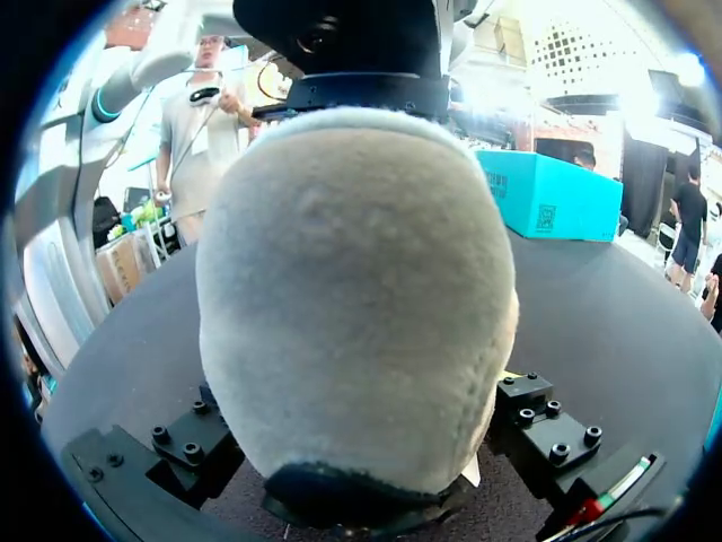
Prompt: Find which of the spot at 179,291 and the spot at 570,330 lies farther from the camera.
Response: The spot at 179,291

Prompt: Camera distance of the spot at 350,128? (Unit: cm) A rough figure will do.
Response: 4 cm

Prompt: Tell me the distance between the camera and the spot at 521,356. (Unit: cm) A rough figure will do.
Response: 13 cm

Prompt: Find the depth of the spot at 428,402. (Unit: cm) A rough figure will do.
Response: 4 cm

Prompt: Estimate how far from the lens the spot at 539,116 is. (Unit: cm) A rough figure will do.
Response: 375 cm

